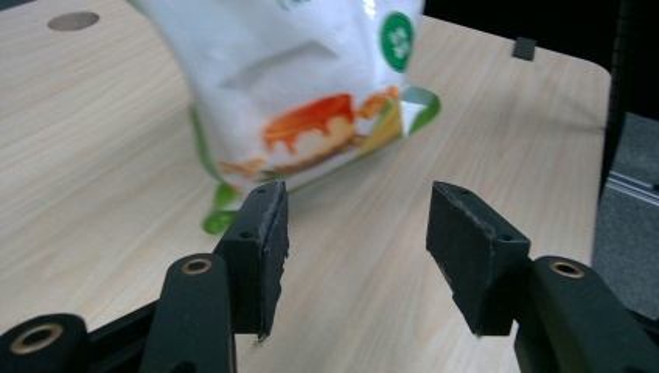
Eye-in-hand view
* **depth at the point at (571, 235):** 206 millimetres
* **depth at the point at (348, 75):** 154 millimetres
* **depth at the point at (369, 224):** 207 millimetres
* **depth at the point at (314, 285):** 180 millimetres
